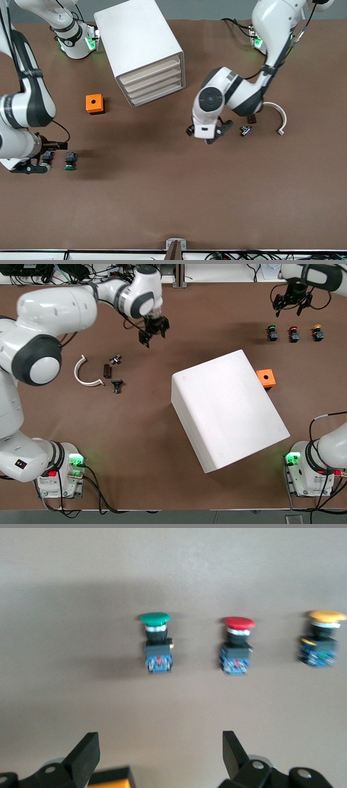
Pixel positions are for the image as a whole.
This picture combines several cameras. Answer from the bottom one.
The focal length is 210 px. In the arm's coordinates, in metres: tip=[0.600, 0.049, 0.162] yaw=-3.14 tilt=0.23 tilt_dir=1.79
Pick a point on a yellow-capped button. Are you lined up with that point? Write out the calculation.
Yellow-capped button: pixel (320, 638)
Going straight down, the gripper lands at: (160, 672)
Offset right in the picture: about 0.225 m
Offset up in the picture: about 0.038 m
Picture right, in the arm's axes = (cos(yaw), sin(yaw)) = (cos(-3.14), sin(-3.14)) = (-1.000, -0.002)
Picture up, in the arm's axes = (-sin(yaw), cos(yaw)) = (0.002, -1.000)
Move = offset right * picture right + offset up * picture up = 0.225 * (-1.000, -0.002) + 0.038 * (0.002, -1.000) = (-0.225, -0.038) m
Goal = tip + move = (0.600, 0.049) + (-0.225, -0.038) = (0.375, 0.011) m
Distance to move = sqrt((-0.225)^2 + (-0.038)^2) = 0.228 m
Lined up (within 0.02 m)? 0.228 >= 0.02, so no
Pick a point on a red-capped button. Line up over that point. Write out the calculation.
Red-capped button: pixel (237, 645)
Going straight down, the gripper lands at: (160, 672)
Offset right in the picture: about 0.104 m
Offset up in the picture: about 0.032 m
Picture right, in the arm's axes = (cos(yaw), sin(yaw)) = (cos(-3.14), sin(-3.14)) = (-1.000, -0.002)
Picture up, in the arm's axes = (-sin(yaw), cos(yaw)) = (0.002, -1.000)
Move = offset right * picture right + offset up * picture up = 0.104 * (-1.000, -0.002) + 0.032 * (0.002, -1.000) = (-0.104, -0.032) m
Goal = tip + move = (0.600, 0.049) + (-0.104, -0.032) = (0.496, 0.017) m
Distance to move = sqrt((-0.104)^2 + (-0.032)^2) = 0.109 m
Lined up already (within 0.02 m)? 0.109 >= 0.02, so no
